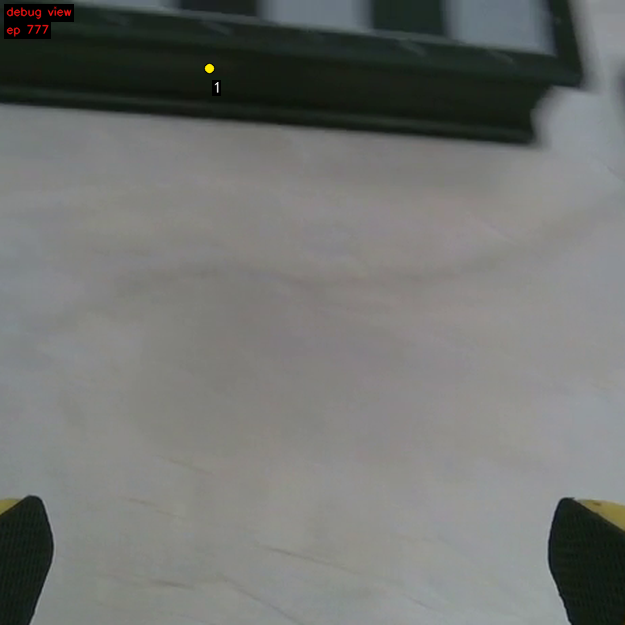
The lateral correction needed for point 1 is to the left.
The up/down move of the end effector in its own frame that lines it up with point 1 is seven centimetres up.
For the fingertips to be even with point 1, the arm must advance eighteen centimetres.
